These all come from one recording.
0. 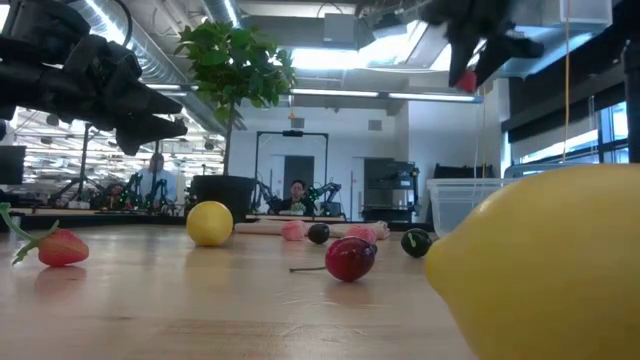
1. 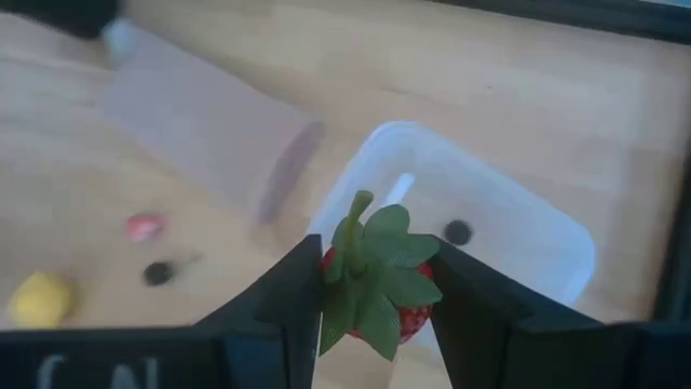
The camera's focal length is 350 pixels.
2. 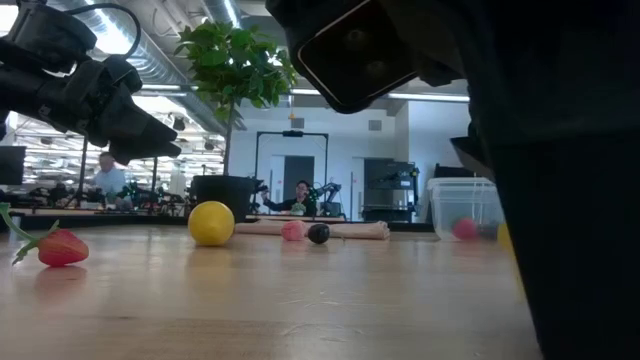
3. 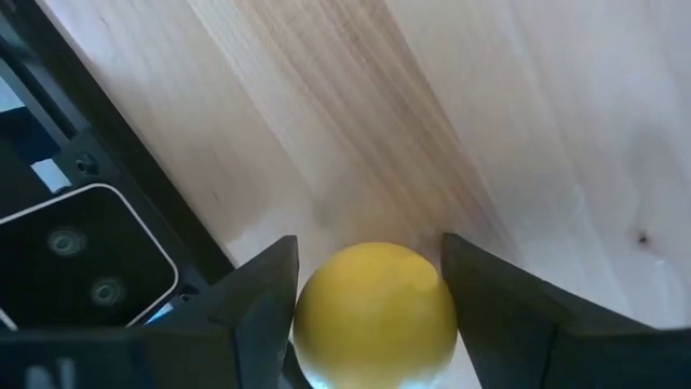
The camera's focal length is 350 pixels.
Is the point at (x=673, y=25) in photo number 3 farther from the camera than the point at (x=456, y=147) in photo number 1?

no

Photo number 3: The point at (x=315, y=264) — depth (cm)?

about 12.2 cm

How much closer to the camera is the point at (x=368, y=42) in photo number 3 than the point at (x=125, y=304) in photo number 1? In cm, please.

27.7 cm

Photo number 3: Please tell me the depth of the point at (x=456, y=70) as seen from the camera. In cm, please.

about 8.5 cm

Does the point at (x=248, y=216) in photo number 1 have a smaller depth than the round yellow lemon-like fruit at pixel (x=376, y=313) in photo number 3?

no

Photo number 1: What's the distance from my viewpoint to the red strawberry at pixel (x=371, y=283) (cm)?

about 8.5 cm

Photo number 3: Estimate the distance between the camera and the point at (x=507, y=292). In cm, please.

about 7.2 cm

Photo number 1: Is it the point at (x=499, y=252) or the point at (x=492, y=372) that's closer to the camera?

the point at (x=492, y=372)

